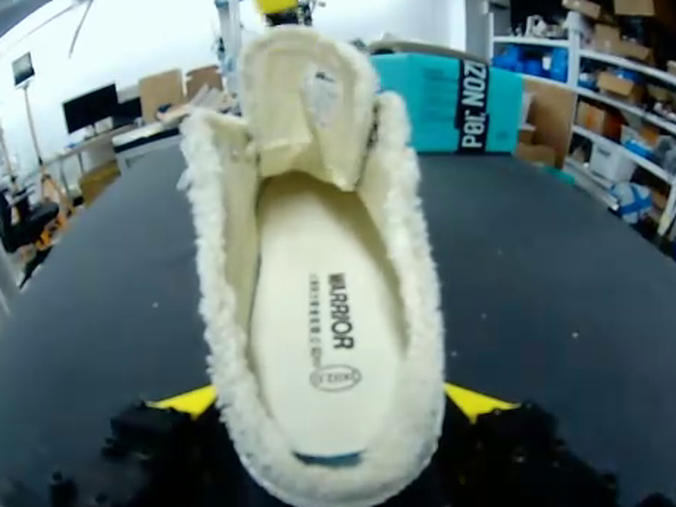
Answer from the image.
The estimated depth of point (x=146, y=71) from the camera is 224 centimetres.
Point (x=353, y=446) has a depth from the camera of 7 centimetres.
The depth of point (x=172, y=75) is 136 centimetres.
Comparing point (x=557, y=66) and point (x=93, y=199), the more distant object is point (x=93, y=199).
